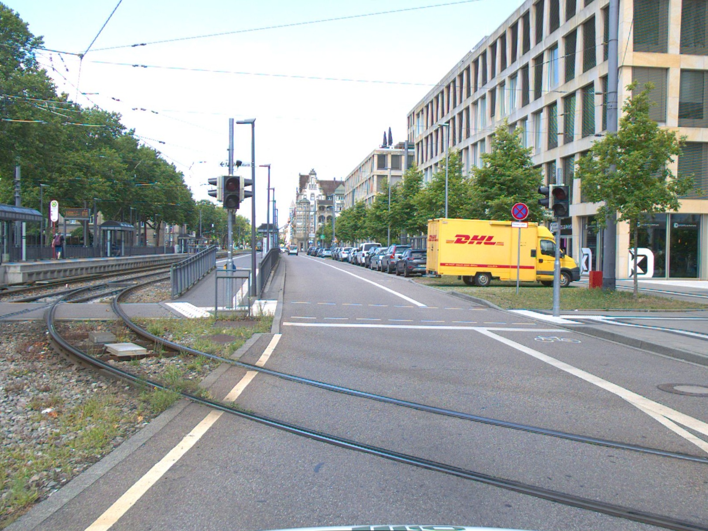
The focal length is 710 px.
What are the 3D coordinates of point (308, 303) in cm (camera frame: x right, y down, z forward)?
(-105, 83, 1661)

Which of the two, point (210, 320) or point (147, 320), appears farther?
point (147, 320)

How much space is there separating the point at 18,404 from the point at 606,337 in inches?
341

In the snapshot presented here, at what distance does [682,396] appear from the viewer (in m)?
7.00

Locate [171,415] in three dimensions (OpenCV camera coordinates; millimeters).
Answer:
(-1528, 1192, 6012)

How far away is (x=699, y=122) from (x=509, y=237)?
15260mm

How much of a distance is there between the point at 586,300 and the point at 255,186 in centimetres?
991

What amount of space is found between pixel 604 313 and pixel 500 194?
1916 cm

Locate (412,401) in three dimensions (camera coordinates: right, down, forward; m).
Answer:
(0.54, 1.20, 6.63)

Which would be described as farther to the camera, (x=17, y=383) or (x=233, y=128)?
(x=233, y=128)

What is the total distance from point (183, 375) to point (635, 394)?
4.64 m

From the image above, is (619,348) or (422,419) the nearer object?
(422,419)

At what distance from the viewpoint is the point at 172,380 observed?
22.9 feet

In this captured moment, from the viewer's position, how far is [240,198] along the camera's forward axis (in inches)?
663

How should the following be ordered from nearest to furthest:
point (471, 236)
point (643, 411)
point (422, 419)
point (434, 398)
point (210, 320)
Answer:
1. point (422, 419)
2. point (643, 411)
3. point (434, 398)
4. point (210, 320)
5. point (471, 236)

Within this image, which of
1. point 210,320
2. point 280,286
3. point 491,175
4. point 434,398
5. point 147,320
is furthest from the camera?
point 491,175

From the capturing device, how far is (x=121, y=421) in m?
5.94

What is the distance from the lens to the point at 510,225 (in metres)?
31.0

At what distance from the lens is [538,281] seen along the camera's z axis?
2916 cm

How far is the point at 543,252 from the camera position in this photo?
103 feet

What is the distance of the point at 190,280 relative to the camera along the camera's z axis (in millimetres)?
23655

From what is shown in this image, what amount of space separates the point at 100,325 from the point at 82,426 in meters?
7.16

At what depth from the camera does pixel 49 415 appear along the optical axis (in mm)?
6628
